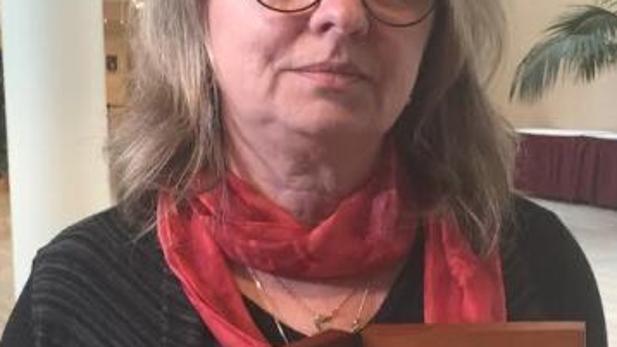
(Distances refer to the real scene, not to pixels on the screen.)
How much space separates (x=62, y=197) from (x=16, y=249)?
0.37 metres

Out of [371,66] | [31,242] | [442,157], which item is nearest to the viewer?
[371,66]

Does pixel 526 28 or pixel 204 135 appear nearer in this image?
pixel 204 135

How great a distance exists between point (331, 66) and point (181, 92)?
0.65 feet

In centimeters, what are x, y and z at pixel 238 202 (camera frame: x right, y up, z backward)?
(-6, -3, -96)

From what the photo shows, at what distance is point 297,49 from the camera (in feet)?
2.78

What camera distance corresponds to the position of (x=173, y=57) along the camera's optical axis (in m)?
0.97

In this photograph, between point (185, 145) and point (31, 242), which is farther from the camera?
point (31, 242)

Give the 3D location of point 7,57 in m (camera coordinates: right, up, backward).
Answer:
(-1.33, 0.51, -4.73)

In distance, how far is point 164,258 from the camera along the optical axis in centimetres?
95

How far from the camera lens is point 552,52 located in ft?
31.3

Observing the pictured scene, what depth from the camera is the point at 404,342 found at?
77 centimetres

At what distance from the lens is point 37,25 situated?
182 inches

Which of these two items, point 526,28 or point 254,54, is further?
point 526,28

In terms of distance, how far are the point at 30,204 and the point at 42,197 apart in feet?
0.23

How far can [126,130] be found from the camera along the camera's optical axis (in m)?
1.05

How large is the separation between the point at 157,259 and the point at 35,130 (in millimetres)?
3913

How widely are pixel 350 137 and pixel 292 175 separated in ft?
0.28

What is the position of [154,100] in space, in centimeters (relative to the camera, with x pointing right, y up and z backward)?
(-15, 7, -103)

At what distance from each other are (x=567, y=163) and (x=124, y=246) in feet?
39.1

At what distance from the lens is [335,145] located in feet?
3.00

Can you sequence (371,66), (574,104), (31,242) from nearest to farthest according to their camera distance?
(371,66), (31,242), (574,104)

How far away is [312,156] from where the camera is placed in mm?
926
